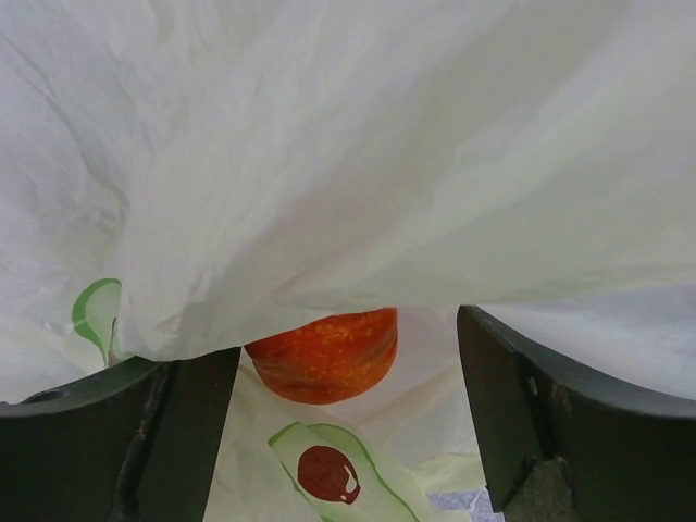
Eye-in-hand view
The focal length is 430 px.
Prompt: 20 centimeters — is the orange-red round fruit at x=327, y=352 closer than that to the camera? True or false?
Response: True.

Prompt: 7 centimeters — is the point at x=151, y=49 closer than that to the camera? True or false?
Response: False.

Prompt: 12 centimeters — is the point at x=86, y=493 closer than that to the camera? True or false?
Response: True.

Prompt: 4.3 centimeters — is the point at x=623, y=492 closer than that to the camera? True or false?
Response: False.

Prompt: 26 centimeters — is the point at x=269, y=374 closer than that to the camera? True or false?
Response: True.

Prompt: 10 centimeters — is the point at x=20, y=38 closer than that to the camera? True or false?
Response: False.

